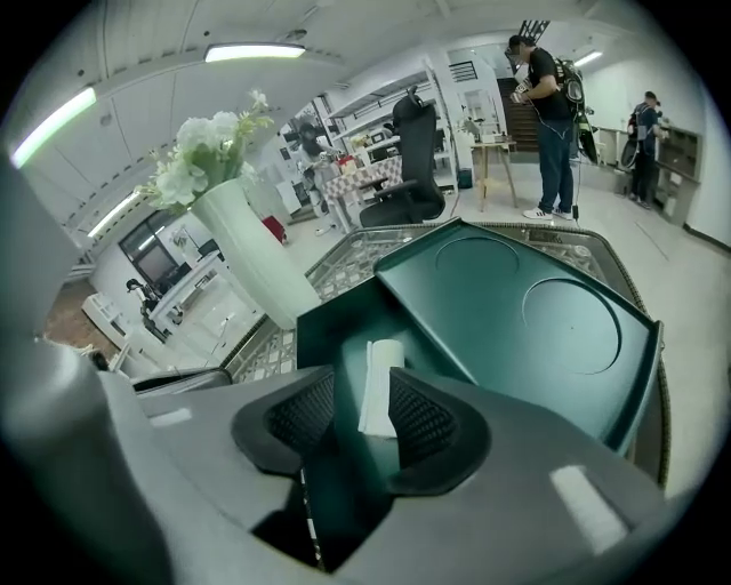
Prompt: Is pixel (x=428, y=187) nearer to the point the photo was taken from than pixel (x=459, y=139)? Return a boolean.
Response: True

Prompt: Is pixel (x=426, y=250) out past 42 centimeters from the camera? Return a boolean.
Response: False

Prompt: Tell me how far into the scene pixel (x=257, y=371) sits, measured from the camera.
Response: 24.6 centimeters.

